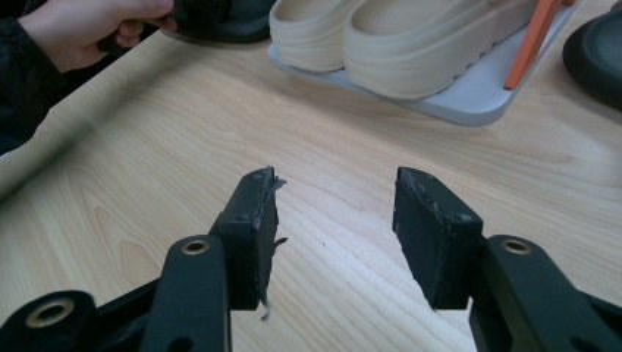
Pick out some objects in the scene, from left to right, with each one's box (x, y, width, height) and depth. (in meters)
beige shoe: [270, 0, 89, 72], 0.258 m
beige shoe: [343, 0, 194, 100], 0.210 m

